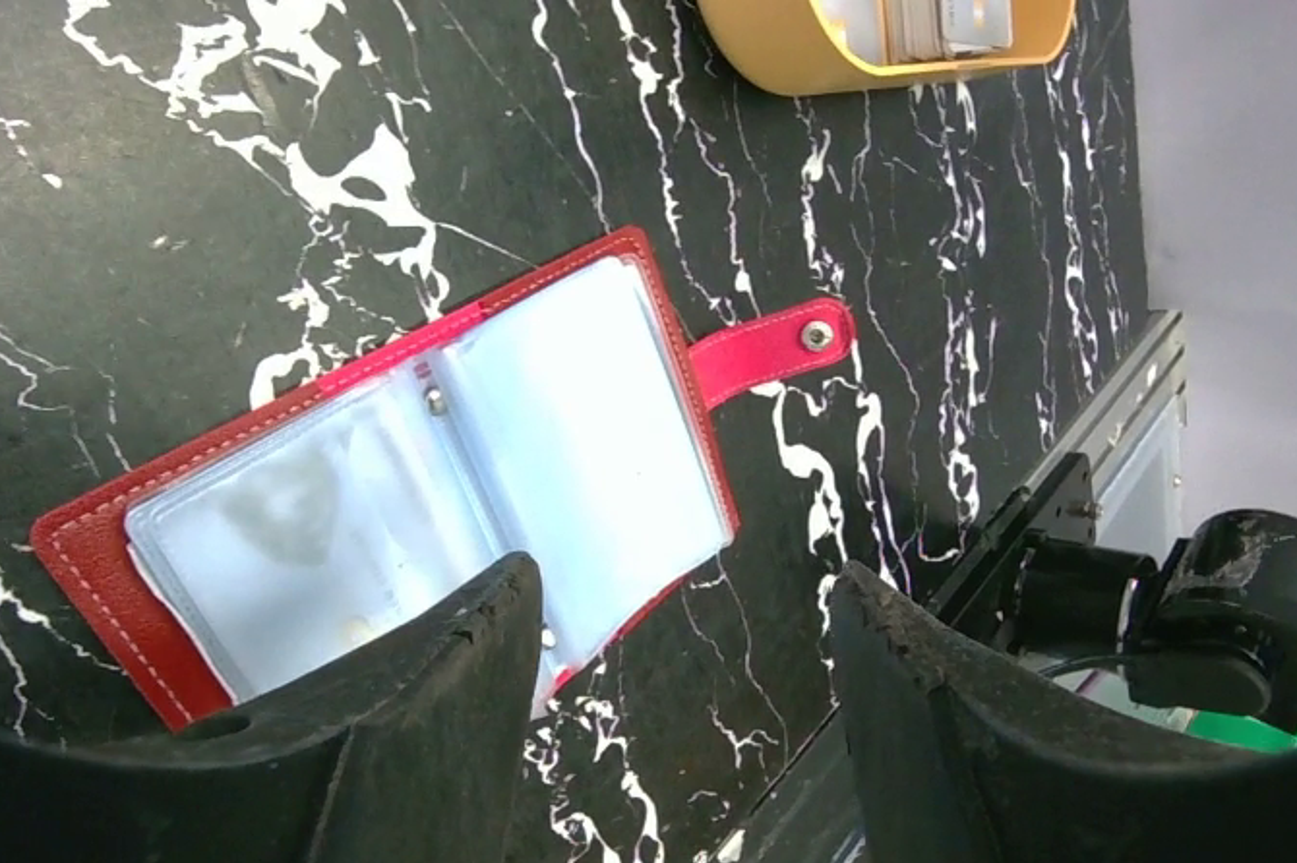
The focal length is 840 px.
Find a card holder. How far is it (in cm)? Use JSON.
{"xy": [513, 436], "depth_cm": 20.6}
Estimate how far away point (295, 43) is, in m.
0.17
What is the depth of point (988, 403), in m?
0.41
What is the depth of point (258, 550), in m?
0.17
